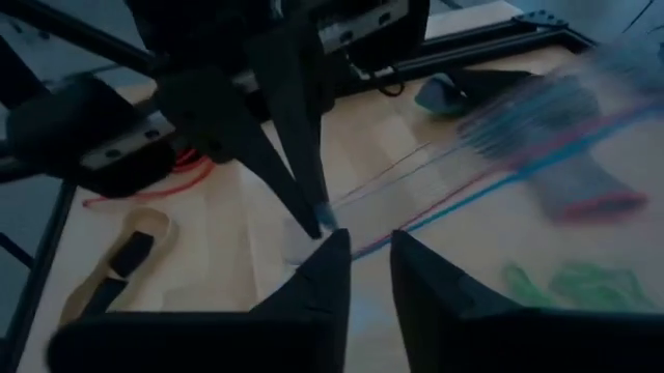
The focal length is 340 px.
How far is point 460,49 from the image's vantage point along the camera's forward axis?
52.1 centimetres

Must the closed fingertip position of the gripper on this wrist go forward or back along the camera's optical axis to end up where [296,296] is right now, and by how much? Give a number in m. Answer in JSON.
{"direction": "back", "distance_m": 0.046}

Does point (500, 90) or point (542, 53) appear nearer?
point (500, 90)

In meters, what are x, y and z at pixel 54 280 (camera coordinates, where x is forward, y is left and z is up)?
(0.331, 0.281, -0.092)

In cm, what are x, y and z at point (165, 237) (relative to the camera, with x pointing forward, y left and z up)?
(34.0, 17.3, -5.1)

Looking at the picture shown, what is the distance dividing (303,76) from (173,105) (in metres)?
0.052

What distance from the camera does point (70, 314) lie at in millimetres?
289

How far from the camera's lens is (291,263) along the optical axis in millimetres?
318

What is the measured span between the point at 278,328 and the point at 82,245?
421 mm

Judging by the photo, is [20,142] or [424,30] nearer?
[20,142]

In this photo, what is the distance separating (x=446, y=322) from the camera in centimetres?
6.2

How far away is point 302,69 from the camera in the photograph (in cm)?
13.7

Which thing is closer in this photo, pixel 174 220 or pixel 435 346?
pixel 435 346

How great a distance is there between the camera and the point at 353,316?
27.9 centimetres

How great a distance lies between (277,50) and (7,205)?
47.9 centimetres

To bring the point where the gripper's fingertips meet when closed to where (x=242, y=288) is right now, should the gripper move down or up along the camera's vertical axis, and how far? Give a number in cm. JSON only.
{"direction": "down", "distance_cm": 7.3}

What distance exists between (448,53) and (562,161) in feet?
0.820

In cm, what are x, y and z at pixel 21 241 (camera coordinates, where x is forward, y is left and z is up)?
(36.9, 34.9, -6.0)

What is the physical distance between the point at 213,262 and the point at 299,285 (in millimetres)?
287

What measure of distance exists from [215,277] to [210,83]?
0.235m

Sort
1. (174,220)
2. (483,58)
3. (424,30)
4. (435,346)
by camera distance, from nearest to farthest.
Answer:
1. (435,346)
2. (424,30)
3. (174,220)
4. (483,58)

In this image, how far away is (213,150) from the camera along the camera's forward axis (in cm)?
15.8

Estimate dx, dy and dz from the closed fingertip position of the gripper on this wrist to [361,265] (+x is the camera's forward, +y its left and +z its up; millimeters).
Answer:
(201, -13, -53)

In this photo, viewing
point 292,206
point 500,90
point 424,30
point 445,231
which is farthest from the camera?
point 500,90

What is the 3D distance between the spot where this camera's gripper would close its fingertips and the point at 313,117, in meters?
0.075

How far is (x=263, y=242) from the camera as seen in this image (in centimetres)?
33.7

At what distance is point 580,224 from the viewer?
0.315m
